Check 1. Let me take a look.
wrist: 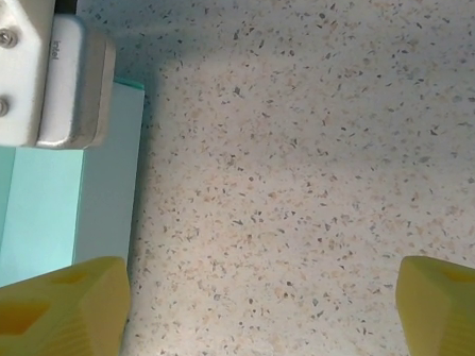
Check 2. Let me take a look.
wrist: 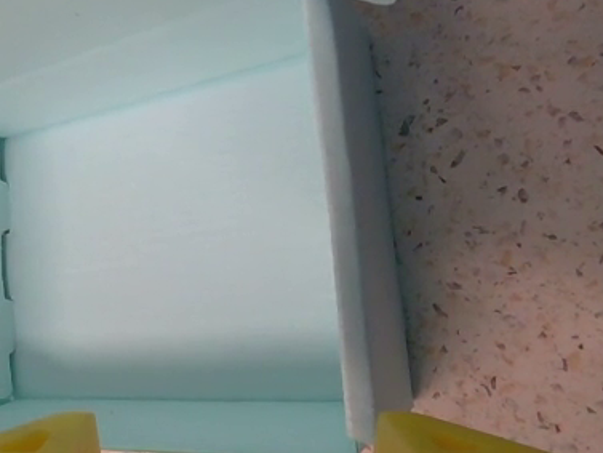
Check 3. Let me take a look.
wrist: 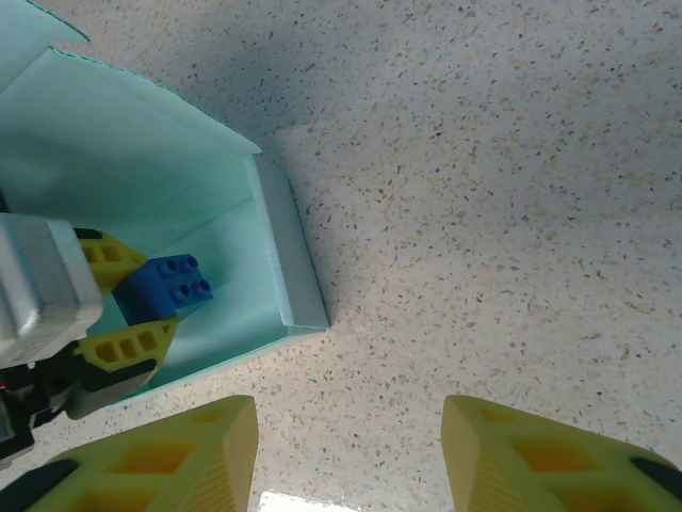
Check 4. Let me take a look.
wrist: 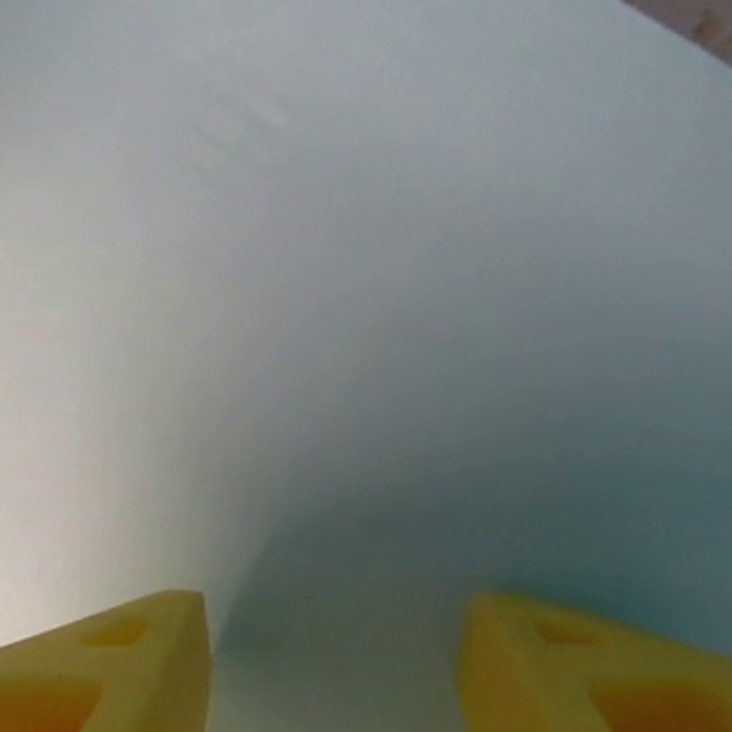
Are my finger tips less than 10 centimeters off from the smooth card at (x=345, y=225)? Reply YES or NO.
YES
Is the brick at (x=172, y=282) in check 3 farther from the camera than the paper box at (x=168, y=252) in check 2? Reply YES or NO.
YES
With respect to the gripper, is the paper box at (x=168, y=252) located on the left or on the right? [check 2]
Left
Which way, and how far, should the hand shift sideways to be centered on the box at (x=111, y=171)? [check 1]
Left 7.5 centimeters
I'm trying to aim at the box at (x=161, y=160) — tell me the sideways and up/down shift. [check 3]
Left 9.5 centimeters; up 2.4 centimeters
